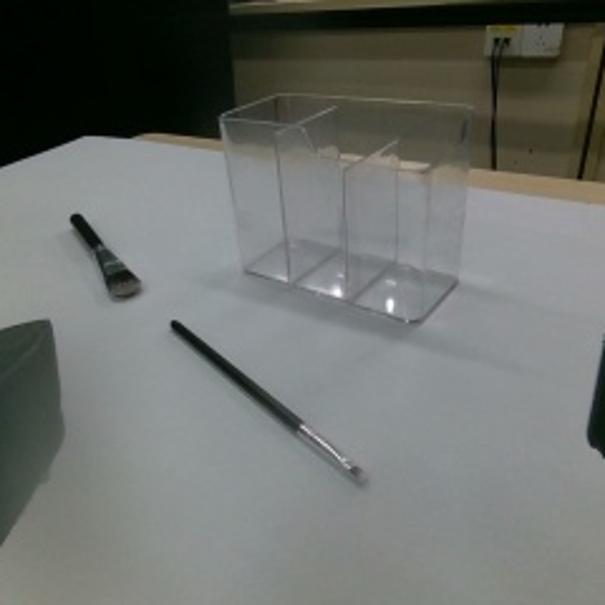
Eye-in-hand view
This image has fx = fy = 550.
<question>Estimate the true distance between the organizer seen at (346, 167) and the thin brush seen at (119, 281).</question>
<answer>16.4 centimetres</answer>
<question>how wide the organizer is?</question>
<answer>13.0 centimetres</answer>
